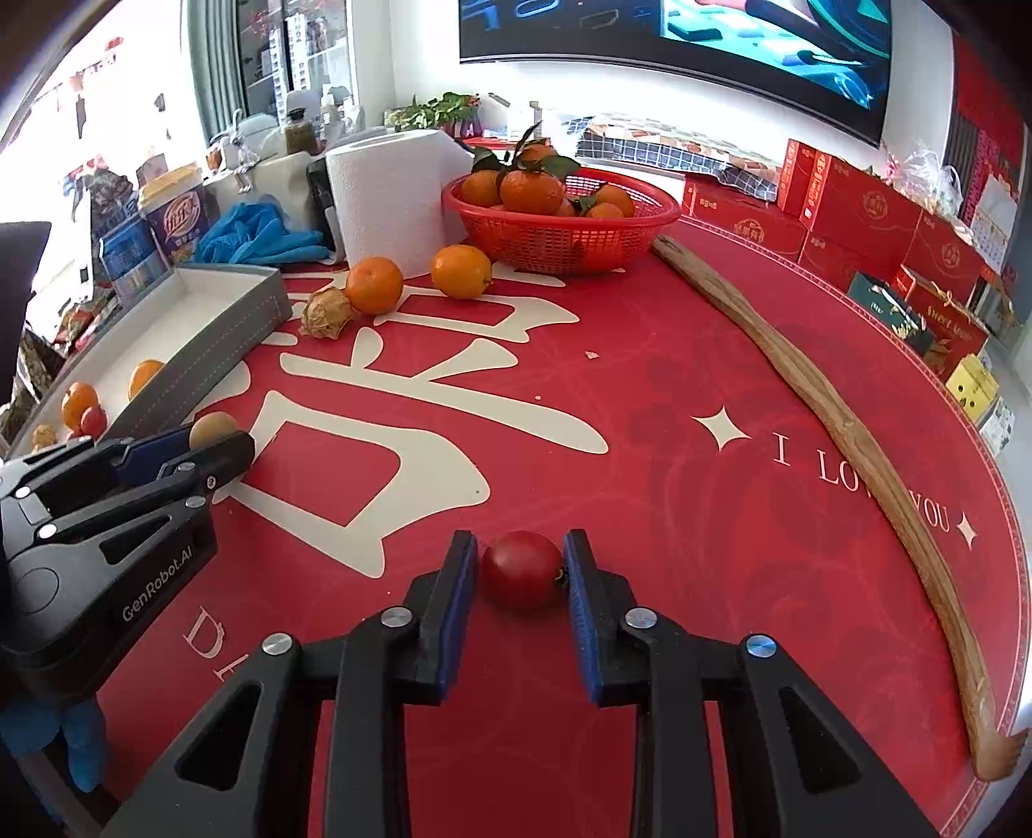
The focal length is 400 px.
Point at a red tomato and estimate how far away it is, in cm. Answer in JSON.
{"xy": [520, 571], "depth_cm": 10.9}
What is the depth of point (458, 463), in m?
0.152
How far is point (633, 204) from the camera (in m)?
0.266
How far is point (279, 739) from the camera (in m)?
0.041
